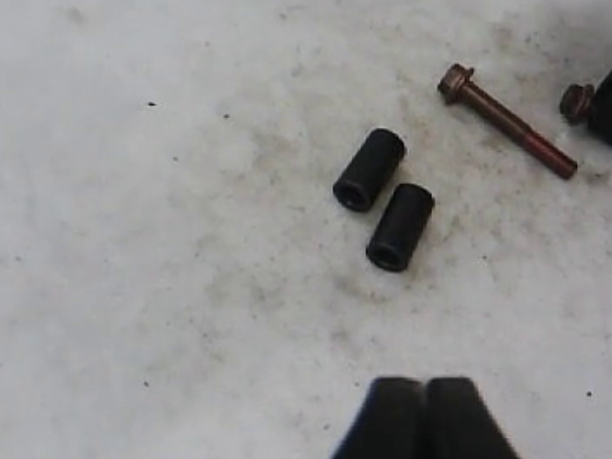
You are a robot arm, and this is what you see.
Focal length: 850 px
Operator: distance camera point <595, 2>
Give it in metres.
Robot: 0.441
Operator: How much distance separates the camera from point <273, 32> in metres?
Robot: 0.391
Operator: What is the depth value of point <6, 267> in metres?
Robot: 0.315
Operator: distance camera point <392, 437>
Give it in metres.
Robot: 0.097
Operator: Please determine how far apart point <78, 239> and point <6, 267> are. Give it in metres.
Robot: 0.025
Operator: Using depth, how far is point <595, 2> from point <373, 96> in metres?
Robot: 0.150
